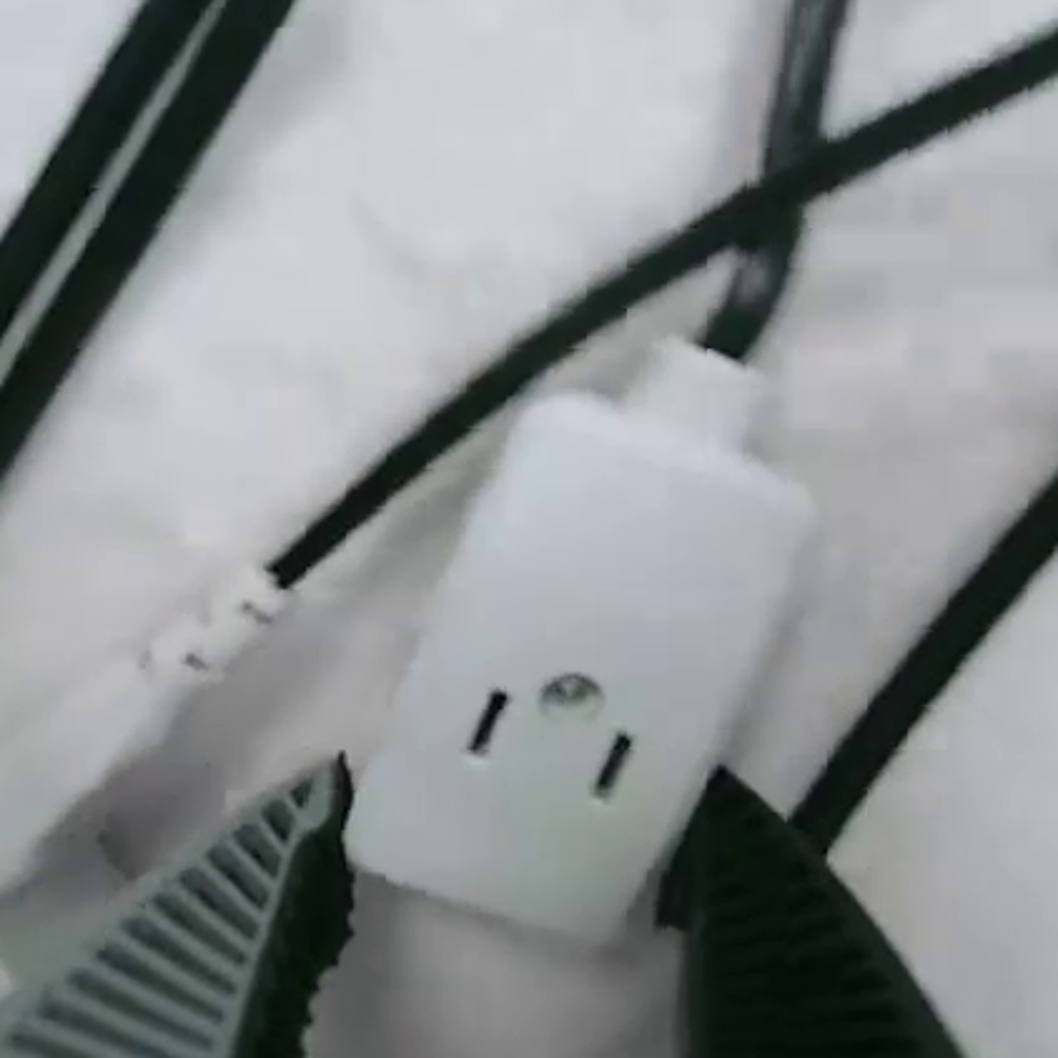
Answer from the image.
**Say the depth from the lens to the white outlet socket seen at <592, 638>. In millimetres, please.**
98 millimetres.

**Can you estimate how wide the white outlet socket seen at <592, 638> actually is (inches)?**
1.1 inches.

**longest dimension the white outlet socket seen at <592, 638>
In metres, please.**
0.055 metres.

